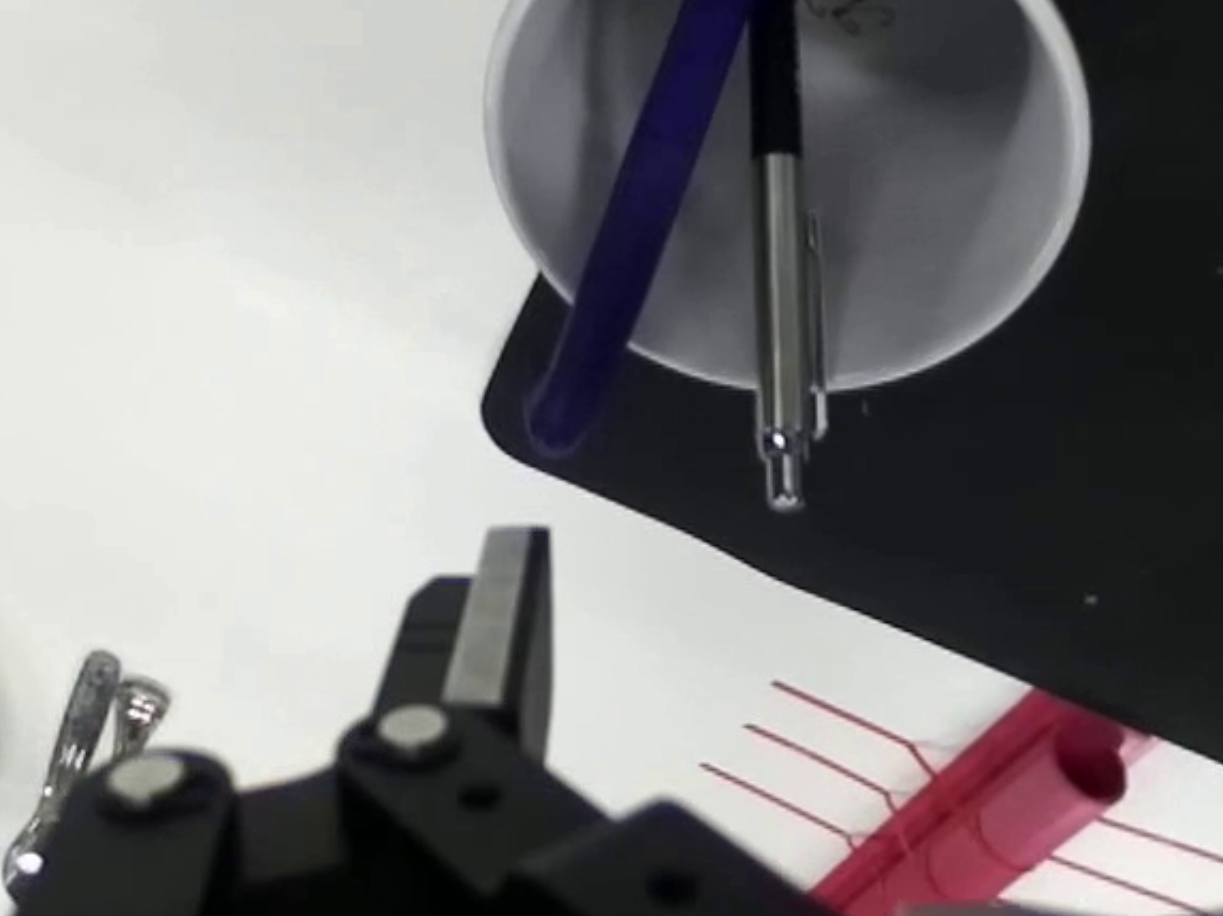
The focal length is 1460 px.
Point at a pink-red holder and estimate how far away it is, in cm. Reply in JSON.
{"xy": [989, 812], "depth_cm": 44.4}
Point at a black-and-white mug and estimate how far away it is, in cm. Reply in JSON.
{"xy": [957, 148], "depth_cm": 26.5}
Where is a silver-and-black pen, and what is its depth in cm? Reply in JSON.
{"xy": [784, 278], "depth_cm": 23.4}
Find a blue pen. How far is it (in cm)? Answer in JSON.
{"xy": [669, 148], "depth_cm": 23.2}
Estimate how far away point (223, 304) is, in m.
0.387
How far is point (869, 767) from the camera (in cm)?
47.2
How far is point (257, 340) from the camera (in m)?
0.393
